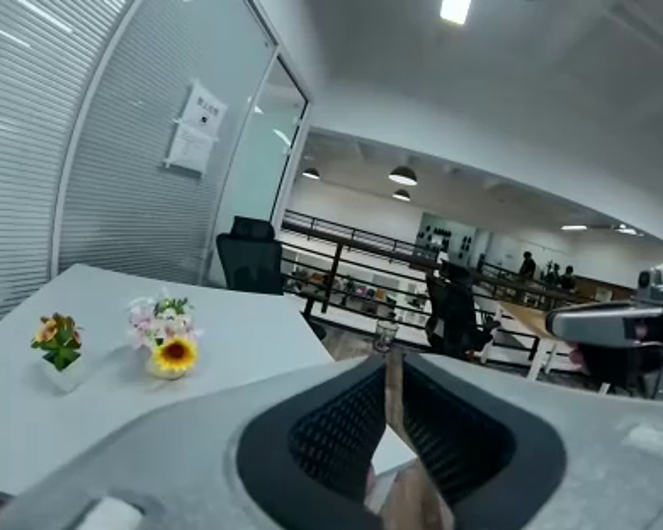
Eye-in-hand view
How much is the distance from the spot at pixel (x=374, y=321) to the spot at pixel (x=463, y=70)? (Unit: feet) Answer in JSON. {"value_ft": 11.1}
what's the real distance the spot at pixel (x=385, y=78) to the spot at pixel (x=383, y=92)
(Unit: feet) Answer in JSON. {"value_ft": 0.6}
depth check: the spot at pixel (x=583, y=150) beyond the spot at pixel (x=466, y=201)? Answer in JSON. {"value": false}
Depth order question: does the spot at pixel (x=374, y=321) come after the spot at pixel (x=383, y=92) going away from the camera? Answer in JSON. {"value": true}
